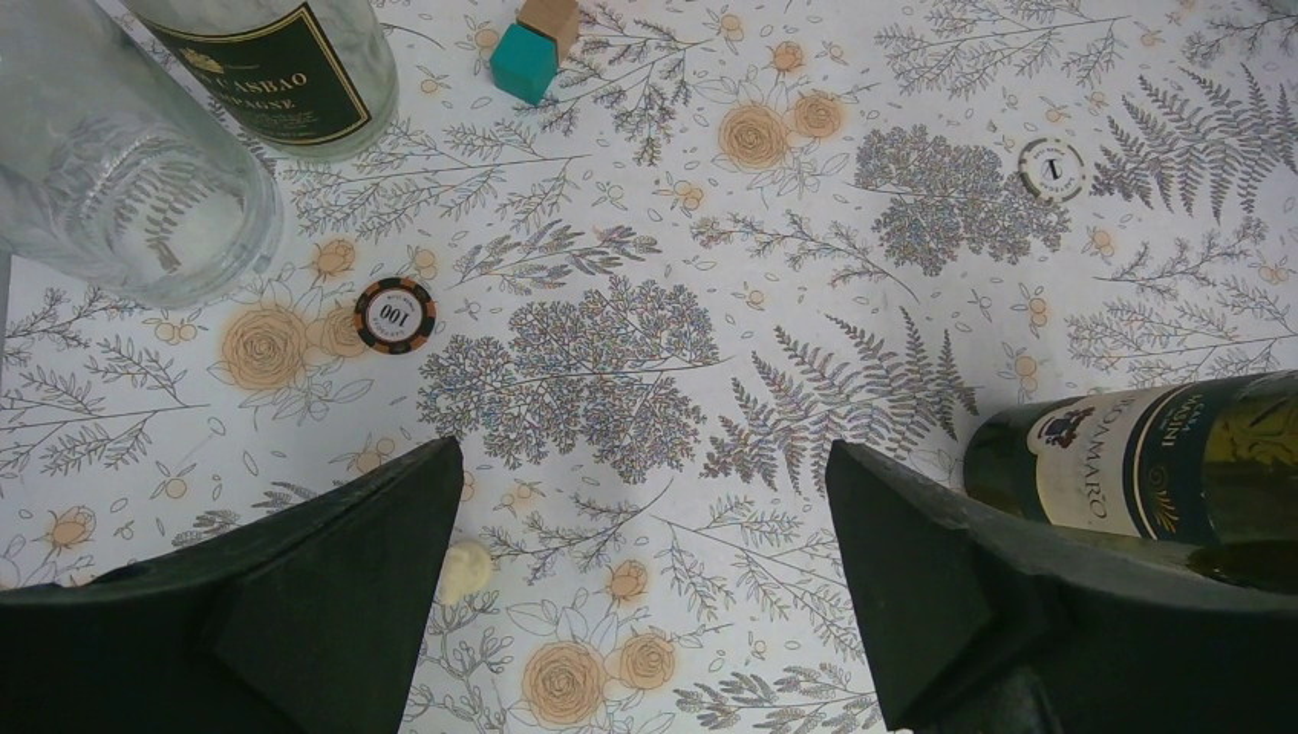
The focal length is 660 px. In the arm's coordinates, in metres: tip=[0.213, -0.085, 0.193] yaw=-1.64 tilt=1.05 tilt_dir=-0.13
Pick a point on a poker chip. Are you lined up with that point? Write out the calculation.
Poker chip: at (394, 317)
Where the gripper would land if it went straight down: (608, 474)
Gap right in the picture ≈ -0.109 m
Gap up in the picture ≈ 0.078 m
Picture right, in the arm's axes = (cos(yaw), sin(yaw)) = (cos(-1.64), sin(-1.64)) = (-0.069, -0.998)
Picture up, in the arm's axes = (-sin(yaw), cos(yaw)) = (0.998, -0.069)
Move = gap right · picture right + gap up · picture up = -0.109 · (-0.069, -0.998) + 0.078 · (0.998, -0.069) = (0.085, 0.103) m
New position = tip + move = (0.213, -0.085) + (0.085, 0.103) = (0.298, 0.018) m
Length of the move = √(0.085² + 0.103²) = 0.134 m
Lined up (within 0.02 m)? 0.134 ≥ 0.02, so no
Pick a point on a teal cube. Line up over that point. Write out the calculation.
Teal cube: at (525, 60)
Where the gripper would land if it went straight down: (608, 474)
Gap right in the picture ≈ -0.047 m
Gap up in the picture ≈ 0.208 m
Picture right, in the arm's axes = (cos(yaw), sin(yaw)) = (cos(-1.64), sin(-1.64)) = (-0.069, -0.998)
Picture up, in the arm's axes = (-sin(yaw), cos(yaw)) = (0.998, -0.069)
Move = gap right · picture right + gap up · picture up = -0.047 · (-0.069, -0.998) + 0.208 · (0.998, -0.069) = (0.211, 0.033) m
New position = tip + move = (0.213, -0.085) + (0.211, 0.033) = (0.424, -0.052) m
Length of the move = √(0.211² + 0.033²) = 0.214 m
Lined up already (within 0.02 m)? 0.214 ≥ 0.02, so no
